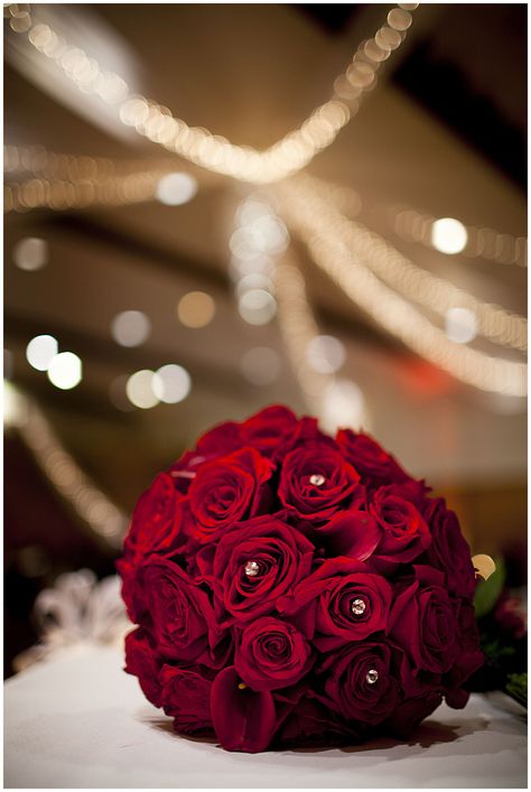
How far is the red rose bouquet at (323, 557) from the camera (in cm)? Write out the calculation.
Opposite edges: (121, 578), (477, 580)
Real size ≈ 29.6 cm
Size in pixels = √((477 - 121)² + (580 - 578)²) = 356 px
Focal length ≈ 720 px
Distance from the camera = focal length × real size / size in pixels = 720 × 29.6 / 356 = 59.9 cm
